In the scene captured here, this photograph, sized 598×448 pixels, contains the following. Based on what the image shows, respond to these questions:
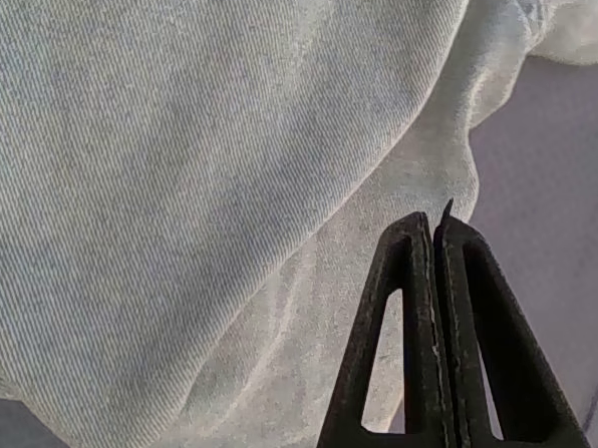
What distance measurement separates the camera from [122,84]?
22.2 centimetres

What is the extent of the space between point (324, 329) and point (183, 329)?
66 millimetres

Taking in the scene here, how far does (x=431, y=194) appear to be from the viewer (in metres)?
0.272

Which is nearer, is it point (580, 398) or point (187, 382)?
point (187, 382)

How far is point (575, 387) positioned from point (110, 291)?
338 mm

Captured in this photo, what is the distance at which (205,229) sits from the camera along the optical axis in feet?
0.762

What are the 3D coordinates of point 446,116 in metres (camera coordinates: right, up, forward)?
(0.060, 0.043, 0.259)

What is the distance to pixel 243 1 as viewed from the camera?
0.229 meters

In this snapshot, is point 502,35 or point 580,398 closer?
point 502,35

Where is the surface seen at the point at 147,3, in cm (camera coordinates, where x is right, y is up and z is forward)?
(-4.7, 7.1, 22.0)

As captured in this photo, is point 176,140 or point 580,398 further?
point 580,398

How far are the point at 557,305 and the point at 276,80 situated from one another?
24.9 cm

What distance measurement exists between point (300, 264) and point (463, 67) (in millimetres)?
100

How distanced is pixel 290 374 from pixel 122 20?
0.146 meters

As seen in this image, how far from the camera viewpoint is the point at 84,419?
0.220 meters

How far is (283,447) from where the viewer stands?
0.904 feet

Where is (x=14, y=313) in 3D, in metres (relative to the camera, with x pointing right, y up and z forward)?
(-0.087, -0.028, 0.211)

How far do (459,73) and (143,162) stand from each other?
12.4cm

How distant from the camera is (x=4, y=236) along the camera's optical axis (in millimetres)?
212

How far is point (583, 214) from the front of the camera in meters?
0.374

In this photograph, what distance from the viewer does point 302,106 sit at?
0.239 meters
